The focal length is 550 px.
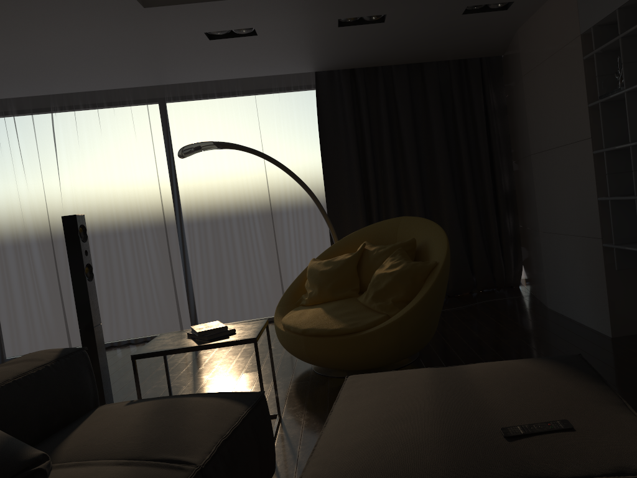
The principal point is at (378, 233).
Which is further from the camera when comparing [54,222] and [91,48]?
[54,222]

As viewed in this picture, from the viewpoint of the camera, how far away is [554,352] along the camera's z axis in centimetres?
366

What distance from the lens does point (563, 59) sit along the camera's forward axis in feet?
13.1

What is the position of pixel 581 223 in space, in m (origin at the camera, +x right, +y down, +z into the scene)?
(1.51, -0.07, 4.06)

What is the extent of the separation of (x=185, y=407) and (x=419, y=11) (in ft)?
10.4

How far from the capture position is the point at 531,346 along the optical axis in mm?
3856

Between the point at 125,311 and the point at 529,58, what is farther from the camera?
the point at 125,311

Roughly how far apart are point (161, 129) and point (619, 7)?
4.41 meters

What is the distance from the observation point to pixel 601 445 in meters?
1.50

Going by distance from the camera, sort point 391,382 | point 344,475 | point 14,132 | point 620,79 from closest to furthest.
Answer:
point 344,475 → point 391,382 → point 620,79 → point 14,132

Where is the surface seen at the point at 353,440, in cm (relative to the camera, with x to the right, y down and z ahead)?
(-8, 65, 172)

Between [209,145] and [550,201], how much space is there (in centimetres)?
281

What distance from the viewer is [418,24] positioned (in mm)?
4344

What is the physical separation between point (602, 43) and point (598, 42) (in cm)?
3

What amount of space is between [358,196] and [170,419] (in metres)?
3.78

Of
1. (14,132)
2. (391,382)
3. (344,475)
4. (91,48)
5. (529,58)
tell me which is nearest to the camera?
(344,475)

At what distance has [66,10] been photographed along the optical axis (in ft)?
10.7

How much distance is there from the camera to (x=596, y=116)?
3.74 metres

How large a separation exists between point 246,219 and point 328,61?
6.21 feet

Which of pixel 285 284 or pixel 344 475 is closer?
pixel 344 475

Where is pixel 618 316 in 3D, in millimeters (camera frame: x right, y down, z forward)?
(1676, 579, 3824)

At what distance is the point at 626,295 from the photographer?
150 inches

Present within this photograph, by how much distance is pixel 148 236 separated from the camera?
5.65 meters
